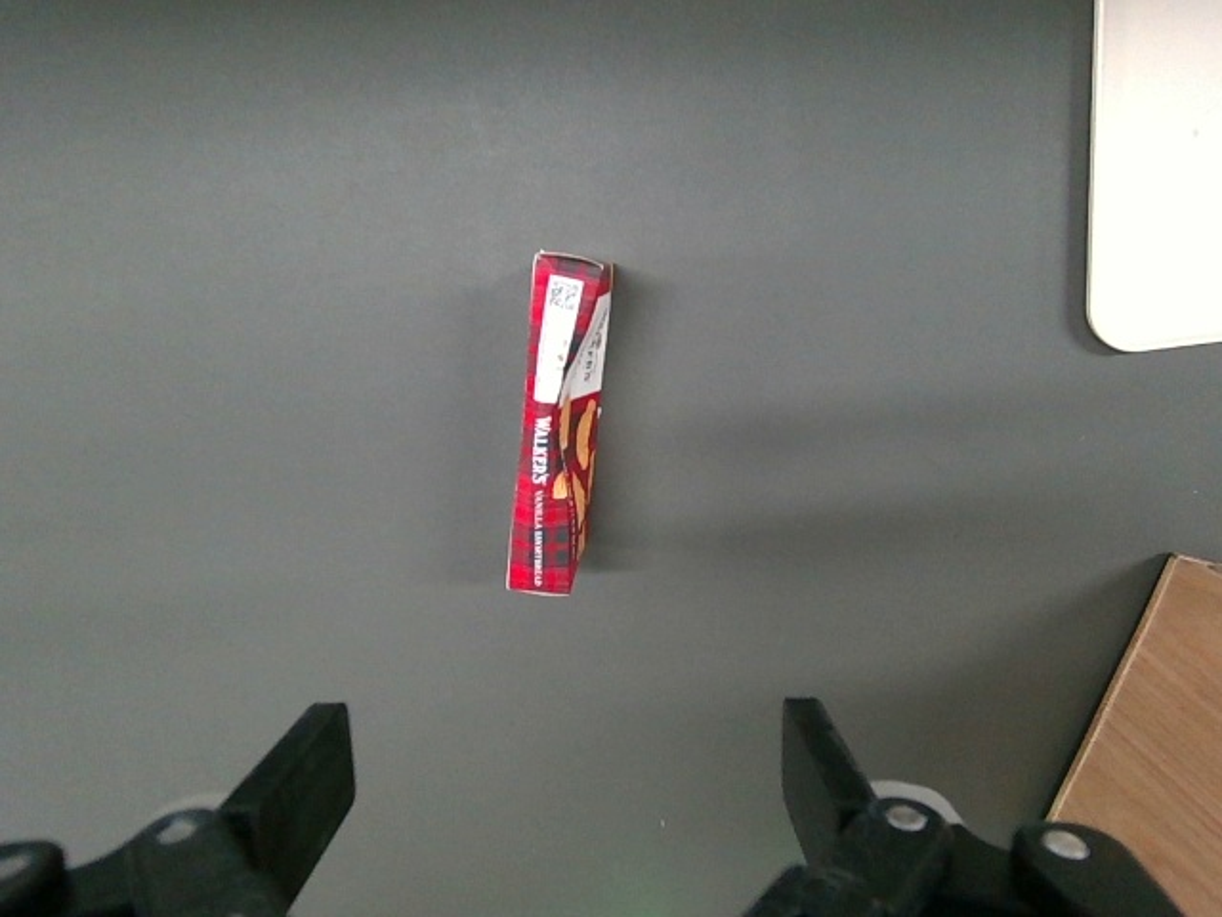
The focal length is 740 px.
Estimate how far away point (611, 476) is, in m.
0.56
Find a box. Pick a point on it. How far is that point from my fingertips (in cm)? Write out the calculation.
Where the fingertips would meet: at (561, 706), depth ≈ 16.3 cm
Box: at (569, 287), depth ≈ 42.4 cm
Ahead = object depth - fingertip depth = 42.4 - 16.3 = 26.1 cm
Right of the fingertips ≈ -1.5 cm
Down from the fingertips ≈ -15.6 cm
Distance = sqrt(ahead^2 + right^2 + down^2) = sqrt(26.1^2 + (-1.5)^2 + (-15.6)^2) = 30.4 cm
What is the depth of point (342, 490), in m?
0.58
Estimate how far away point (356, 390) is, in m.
0.55
